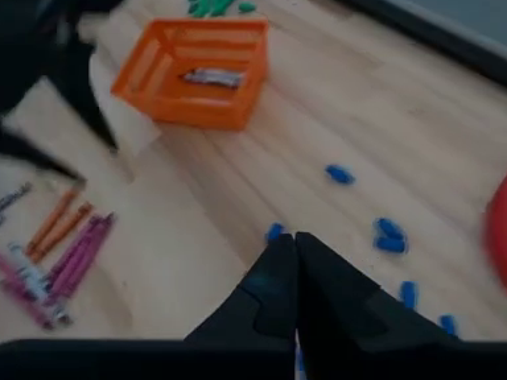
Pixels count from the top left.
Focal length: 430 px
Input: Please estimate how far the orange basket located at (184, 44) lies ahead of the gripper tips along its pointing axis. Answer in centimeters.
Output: 42.8 cm
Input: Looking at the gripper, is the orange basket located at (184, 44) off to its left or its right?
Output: left
